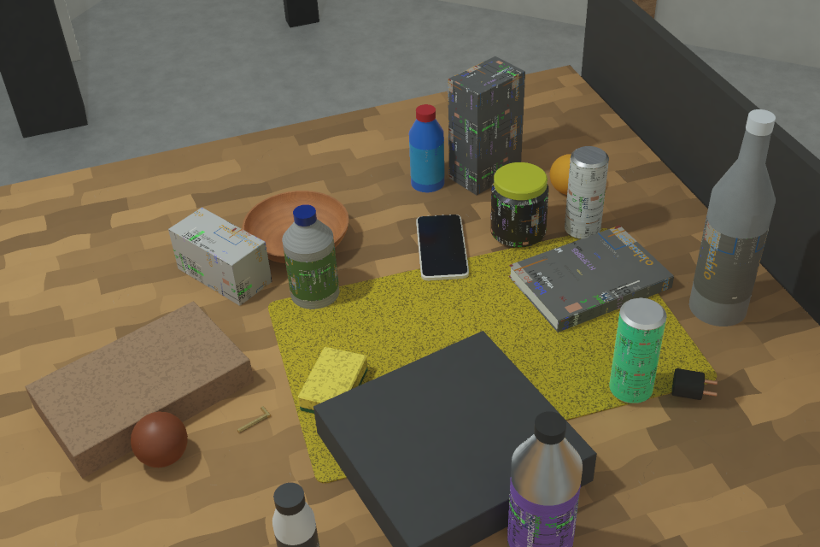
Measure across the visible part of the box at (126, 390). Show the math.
Actual size ≈ 23.9 cm
Edge pixels: (52, 433), (225, 335)
Apparent size = sqrt((225 - 52)^2 + (433 - 335)^2) = 199 px
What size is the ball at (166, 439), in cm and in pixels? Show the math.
Actual size ≈ 6.3 cm
Edge pixels: (131, 439), (187, 439)
Apparent size = 187 - 131 = 56 px
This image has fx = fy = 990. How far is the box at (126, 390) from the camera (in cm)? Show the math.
Distance from the camera = focal length * actual size / apparent size = 990 * 23.9 / 199 = 118.9 cm
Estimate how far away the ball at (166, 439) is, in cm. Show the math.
Distance from the camera = focal length * actual size / apparent size = 990 * 6.3 / 56 = 111.4 cm
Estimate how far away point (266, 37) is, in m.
3.811
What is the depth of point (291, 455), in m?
1.177
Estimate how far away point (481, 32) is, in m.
3.776
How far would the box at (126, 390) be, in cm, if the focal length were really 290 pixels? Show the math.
Distance from the camera = focal length * actual size / apparent size = 290 * 23.9 / 199 = 34.8 cm
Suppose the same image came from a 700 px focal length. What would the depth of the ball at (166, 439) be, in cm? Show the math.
Distance from the camera = focal length * actual size / apparent size = 700 * 6.3 / 56 = 78.8 cm
